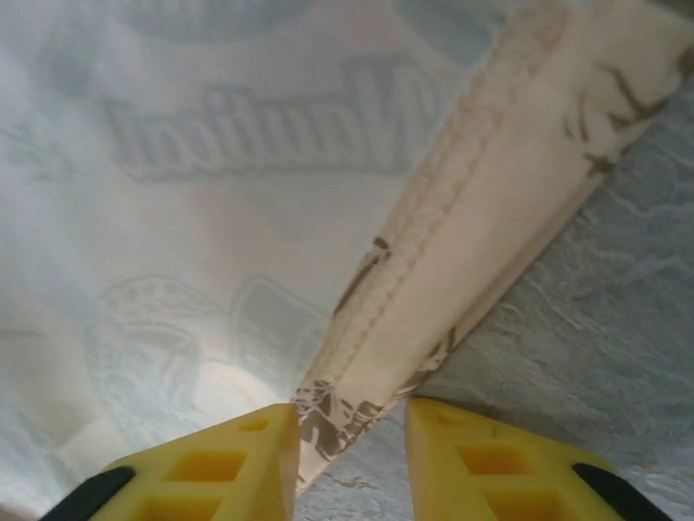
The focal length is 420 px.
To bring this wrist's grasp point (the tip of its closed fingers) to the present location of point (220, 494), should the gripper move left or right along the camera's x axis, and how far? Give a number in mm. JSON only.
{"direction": "left", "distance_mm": 19}

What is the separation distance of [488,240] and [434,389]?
36mm

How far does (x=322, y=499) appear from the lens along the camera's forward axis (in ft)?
0.414

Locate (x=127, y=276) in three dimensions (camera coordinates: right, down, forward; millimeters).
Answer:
(-57, 4, 108)

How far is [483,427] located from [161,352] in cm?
8.8

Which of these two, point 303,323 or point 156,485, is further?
point 303,323

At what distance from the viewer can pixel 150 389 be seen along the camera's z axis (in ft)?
0.430

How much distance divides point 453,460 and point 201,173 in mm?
69

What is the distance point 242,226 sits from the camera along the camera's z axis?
0.283 feet

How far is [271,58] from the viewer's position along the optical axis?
0.067 meters

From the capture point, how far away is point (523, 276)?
70 mm

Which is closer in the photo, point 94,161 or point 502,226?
point 502,226

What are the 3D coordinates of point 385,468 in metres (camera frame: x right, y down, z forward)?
(0.009, 0.053, 0.108)

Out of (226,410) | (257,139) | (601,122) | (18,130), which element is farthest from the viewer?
(226,410)

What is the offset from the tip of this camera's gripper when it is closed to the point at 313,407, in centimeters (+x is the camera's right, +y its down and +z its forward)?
(-1.0, 0.1, 1.1)

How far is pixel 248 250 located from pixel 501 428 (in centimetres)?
6.0

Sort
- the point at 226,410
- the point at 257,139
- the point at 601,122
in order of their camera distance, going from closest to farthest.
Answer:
the point at 601,122, the point at 257,139, the point at 226,410

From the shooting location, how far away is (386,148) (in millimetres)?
68

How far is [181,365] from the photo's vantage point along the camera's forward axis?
0.118 meters

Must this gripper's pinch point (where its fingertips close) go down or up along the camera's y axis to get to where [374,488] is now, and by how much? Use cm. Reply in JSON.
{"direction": "down", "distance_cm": 2.6}

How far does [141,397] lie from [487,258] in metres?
0.120

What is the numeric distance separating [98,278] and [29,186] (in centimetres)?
2.8

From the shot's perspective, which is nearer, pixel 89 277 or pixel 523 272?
pixel 523 272

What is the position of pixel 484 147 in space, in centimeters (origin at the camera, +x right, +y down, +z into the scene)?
(2.0, -1.7, 6.2)

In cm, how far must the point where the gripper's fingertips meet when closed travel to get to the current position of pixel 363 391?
0.7

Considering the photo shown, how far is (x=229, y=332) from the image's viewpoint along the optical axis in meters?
0.104

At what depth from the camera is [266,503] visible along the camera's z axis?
0.204 feet
